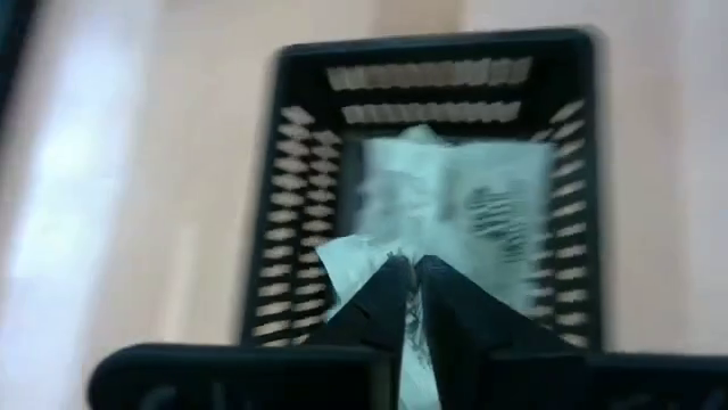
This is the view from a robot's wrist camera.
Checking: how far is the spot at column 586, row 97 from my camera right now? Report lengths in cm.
11.4 centimetres
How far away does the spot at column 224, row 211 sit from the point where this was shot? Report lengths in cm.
19.4 centimetres
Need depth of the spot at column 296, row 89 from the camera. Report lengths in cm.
14.4 centimetres
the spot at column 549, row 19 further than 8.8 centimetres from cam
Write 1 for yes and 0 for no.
1
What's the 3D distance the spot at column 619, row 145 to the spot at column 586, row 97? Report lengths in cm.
5.9 centimetres
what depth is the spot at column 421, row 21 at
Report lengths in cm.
18.9 centimetres
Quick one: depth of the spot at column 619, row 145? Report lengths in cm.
15.7 centimetres
